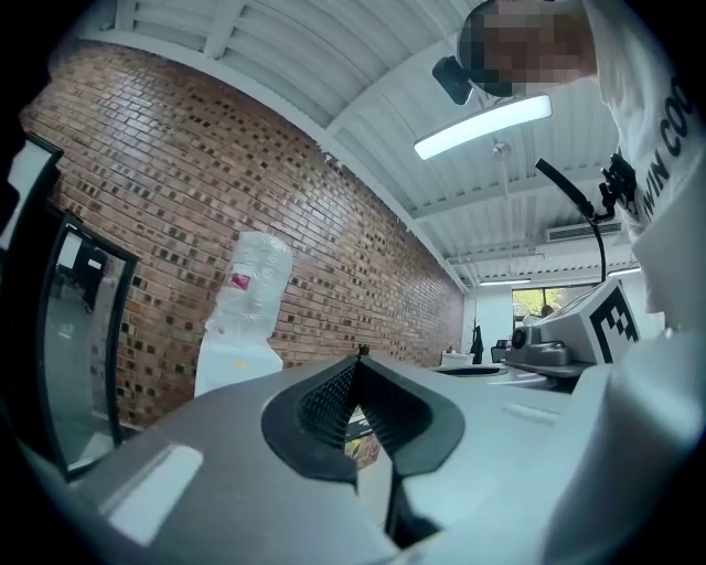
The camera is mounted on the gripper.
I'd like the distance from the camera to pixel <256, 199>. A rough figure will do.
3 ft
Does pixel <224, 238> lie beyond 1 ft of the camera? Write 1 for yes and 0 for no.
1
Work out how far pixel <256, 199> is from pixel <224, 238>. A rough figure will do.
1 ft
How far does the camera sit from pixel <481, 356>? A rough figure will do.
10 ft
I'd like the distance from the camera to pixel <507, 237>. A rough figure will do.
8 ft
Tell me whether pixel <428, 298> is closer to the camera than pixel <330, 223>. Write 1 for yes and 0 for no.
0
